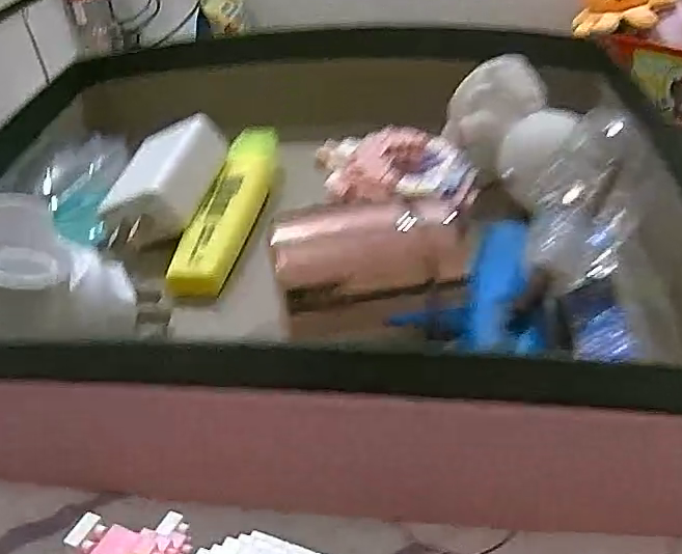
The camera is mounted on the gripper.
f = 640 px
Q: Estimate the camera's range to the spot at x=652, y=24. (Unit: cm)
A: 98.1
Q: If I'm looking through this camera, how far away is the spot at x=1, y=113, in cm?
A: 108.8
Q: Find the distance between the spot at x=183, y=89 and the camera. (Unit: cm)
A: 33.0
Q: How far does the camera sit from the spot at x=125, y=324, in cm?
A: 19.7
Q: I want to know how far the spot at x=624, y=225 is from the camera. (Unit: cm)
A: 19.2
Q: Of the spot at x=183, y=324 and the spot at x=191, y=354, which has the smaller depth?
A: spot at x=191, y=354
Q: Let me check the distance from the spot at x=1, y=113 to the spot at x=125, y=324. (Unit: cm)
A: 110.9
